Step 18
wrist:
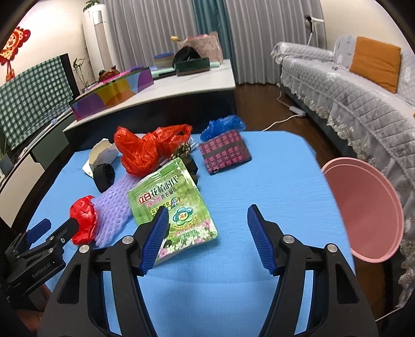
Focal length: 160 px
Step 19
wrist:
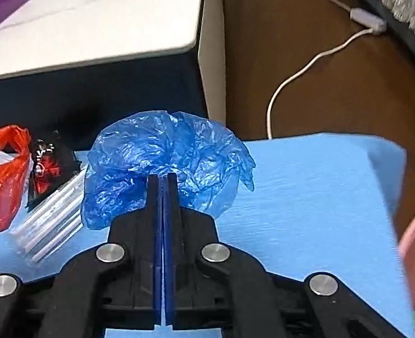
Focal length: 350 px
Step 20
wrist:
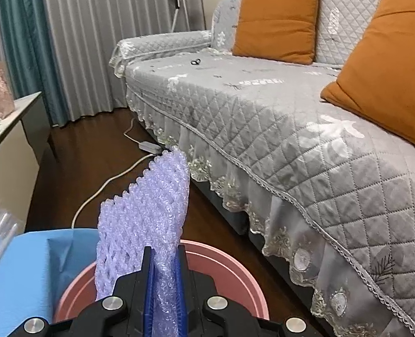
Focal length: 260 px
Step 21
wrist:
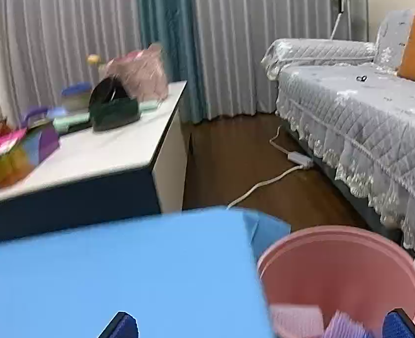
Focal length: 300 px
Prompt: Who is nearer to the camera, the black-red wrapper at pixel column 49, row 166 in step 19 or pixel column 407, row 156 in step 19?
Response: Comparing how far the black-red wrapper at pixel column 49, row 166 in step 19 and pixel column 407, row 156 in step 19 are from the camera, the nearer is the black-red wrapper at pixel column 49, row 166 in step 19.

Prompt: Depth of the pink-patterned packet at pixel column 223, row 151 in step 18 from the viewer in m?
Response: Judging by eye, the pink-patterned packet at pixel column 223, row 151 in step 18 is 0.252 m from the camera.

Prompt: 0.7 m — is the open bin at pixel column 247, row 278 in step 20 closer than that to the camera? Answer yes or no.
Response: yes

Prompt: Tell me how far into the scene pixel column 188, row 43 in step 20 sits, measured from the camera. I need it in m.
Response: The image puts pixel column 188, row 43 in step 20 at a depth of 1.616 m.

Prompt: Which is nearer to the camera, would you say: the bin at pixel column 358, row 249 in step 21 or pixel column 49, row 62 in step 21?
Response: In the depth comparison of the bin at pixel column 358, row 249 in step 21 and pixel column 49, row 62 in step 21, the closer one is the bin at pixel column 358, row 249 in step 21.

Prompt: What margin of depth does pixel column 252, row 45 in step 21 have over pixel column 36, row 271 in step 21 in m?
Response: From the camera, pixel column 252, row 45 in step 21 is more distant than pixel column 36, row 271 in step 21 by 1.719 m.

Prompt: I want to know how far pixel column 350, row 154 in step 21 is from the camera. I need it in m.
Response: Along the camera's viewing axis, pixel column 350, row 154 in step 21 is 0.847 m out.

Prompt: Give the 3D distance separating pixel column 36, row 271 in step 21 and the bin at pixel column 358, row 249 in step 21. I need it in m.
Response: The real-world distance between pixel column 36, row 271 in step 21 and the bin at pixel column 358, row 249 in step 21 is approximately 0.545 m.

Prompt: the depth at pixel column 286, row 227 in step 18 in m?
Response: Looking through the camera, pixel column 286, row 227 in step 18 is about 0.164 m away.

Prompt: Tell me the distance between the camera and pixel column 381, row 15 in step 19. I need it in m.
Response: Pixel column 381, row 15 in step 19 is at a depth of 0.960 m.

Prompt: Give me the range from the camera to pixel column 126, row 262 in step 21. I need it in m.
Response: The estimated depth of pixel column 126, row 262 in step 21 from the camera is 0.420 m.

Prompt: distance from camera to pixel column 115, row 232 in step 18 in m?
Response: Relative to the camera, pixel column 115, row 232 in step 18 sits at a depth of 0.185 m.

